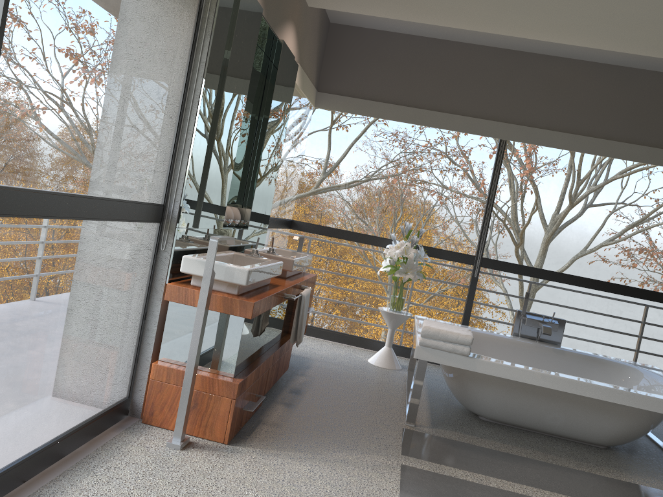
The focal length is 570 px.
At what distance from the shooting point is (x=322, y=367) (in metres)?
4.53

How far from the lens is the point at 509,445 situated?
3562 mm

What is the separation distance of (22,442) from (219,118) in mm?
3298

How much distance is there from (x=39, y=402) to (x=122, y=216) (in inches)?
124

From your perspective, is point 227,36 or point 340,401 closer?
point 227,36

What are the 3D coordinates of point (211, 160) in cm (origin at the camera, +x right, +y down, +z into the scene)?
(-64, -44, 306)

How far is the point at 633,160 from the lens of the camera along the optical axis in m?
5.12

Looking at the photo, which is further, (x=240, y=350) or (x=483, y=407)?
(x=483, y=407)

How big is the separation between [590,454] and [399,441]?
136cm

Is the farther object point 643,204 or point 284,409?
point 643,204

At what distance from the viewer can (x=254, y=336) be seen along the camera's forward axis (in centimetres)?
310

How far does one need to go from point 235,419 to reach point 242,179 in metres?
1.76

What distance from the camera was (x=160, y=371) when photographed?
111 inches

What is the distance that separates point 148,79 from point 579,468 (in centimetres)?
474

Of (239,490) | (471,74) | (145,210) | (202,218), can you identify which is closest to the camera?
(239,490)

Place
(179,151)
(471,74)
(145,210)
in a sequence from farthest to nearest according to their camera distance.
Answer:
(471,74) > (179,151) > (145,210)

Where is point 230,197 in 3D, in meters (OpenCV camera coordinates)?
(-0.70, -0.32, 4.02)

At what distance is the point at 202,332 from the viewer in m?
2.66

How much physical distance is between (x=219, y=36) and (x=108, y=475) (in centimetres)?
208

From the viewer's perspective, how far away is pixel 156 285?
2862 mm

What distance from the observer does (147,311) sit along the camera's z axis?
2.87 meters

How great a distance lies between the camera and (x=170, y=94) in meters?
5.58

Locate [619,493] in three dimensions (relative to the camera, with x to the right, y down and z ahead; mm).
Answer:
(1571, 1369, 3134)
